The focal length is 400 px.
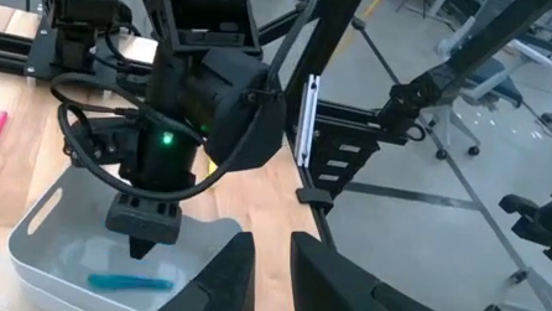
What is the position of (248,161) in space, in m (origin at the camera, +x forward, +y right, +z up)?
(0.287, -0.020, -0.005)

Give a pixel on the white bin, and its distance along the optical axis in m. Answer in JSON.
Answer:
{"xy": [37, 248], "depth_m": 0.366}

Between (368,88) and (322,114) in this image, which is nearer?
(322,114)

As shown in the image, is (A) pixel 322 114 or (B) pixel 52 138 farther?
(A) pixel 322 114

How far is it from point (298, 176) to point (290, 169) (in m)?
0.019

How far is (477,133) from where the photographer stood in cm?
331.5

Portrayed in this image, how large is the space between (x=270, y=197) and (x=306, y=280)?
508 mm

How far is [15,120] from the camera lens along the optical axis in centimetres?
50.0

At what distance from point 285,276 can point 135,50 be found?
0.486m

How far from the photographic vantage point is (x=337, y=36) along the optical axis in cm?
64.5

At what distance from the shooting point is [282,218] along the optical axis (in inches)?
22.52

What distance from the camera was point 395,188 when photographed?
7.505ft

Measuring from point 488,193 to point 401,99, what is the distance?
7.247ft

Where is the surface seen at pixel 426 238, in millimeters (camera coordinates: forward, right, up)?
(2073, 754, -422)

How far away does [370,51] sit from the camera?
3.671 m

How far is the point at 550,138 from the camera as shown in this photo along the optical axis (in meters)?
3.898

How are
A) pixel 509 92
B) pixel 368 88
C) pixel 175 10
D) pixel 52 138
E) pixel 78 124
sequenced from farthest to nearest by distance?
1. pixel 368 88
2. pixel 509 92
3. pixel 52 138
4. pixel 78 124
5. pixel 175 10

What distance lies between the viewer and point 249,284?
7.6 centimetres
